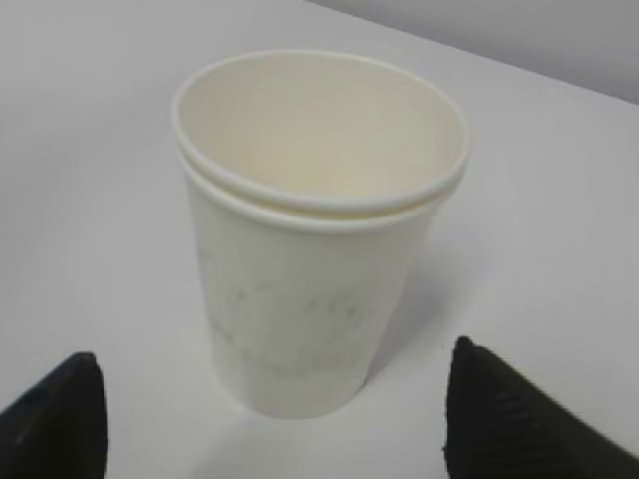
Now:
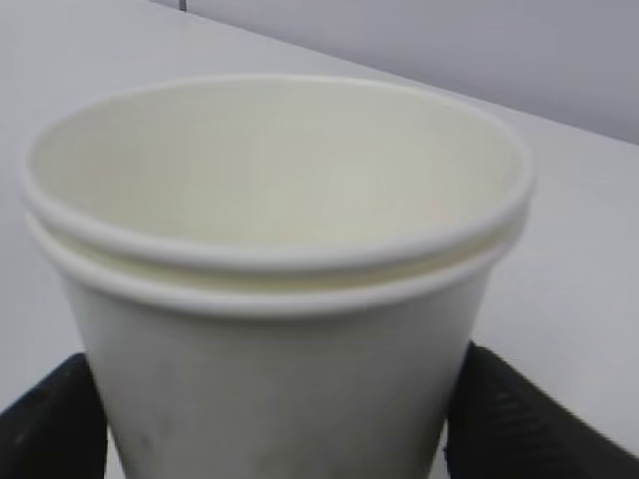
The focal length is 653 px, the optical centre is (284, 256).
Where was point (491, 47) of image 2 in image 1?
out of view
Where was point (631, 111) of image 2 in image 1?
[526, 45]
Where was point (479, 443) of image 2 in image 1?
on the gripper
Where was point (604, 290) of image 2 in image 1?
[499, 178]
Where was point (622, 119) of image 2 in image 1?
[519, 51]
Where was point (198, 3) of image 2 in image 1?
out of view
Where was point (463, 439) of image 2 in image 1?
on the gripper
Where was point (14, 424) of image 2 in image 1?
on the gripper
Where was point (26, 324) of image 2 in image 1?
[94, 211]
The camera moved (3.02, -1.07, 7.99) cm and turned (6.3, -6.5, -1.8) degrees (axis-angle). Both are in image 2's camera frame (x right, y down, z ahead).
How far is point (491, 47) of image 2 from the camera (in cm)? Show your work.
Match in image 1: out of view, so can't triangulate
Depth by eye ≈ 34.8 cm
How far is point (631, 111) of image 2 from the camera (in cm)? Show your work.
Match in image 1: (526, 45)
Lens distortion: small
Without the rotation = (526, 45) rotated by (-6.3, 6.5, 1.8) degrees = (611, 122)
Parallax in x = 611 - 631 = -20 px
Pixels from centre = 611 - 284 = 327 px
Depth = (focal length * move right - pixels from centre * move ahead) / parallax = (653 * 3.02 - 327 * 7.99) / (-20) = (1972.06 - 2612.73) / (-20) = -640.67 / (-20) = 32.0 cm
